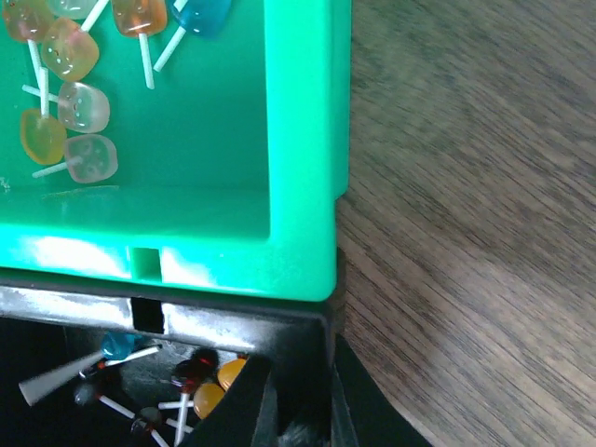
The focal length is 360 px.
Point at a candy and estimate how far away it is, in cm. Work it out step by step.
Pixel: (70, 50)
Opposite edges: (51, 71), (84, 32)
Apparent size = sqrt((84 - 51)^2 + (71 - 32)^2) = 51 px
True size ≈ 2.2 cm
Depth = focal length * true size / apparent size = 360 * 2.2 / 51 = 15.5 cm
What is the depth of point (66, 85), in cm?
15.2
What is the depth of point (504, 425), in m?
0.122
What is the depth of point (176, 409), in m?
0.166
